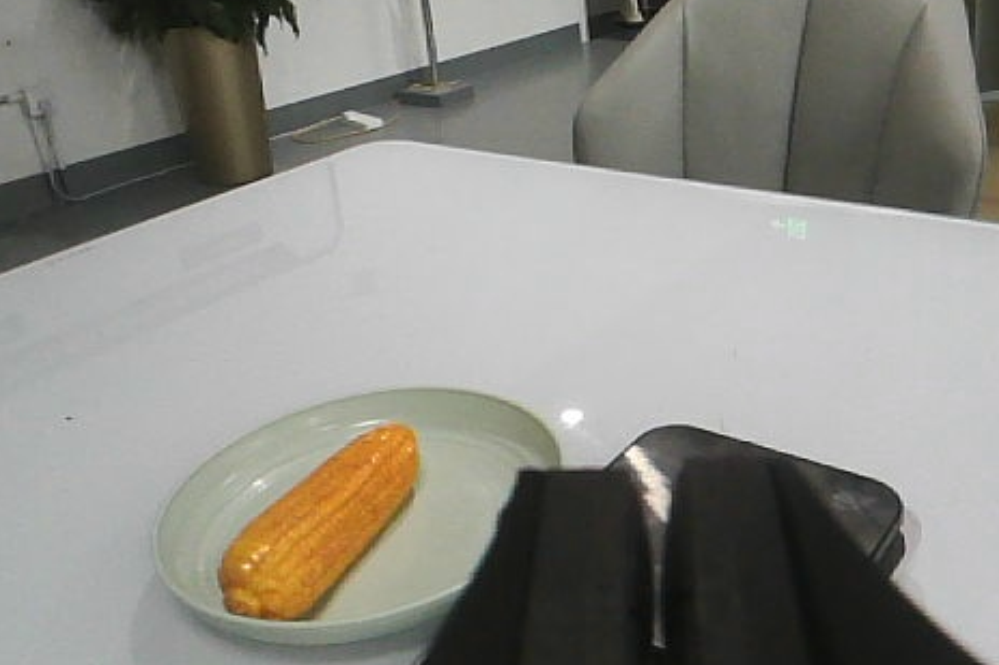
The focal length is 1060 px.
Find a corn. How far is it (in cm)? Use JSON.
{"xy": [300, 545], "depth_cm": 46.7}
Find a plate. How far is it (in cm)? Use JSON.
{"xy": [476, 437], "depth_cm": 59.5}
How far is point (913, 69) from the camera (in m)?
1.16
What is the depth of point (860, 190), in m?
1.22
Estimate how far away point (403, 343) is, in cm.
74.4
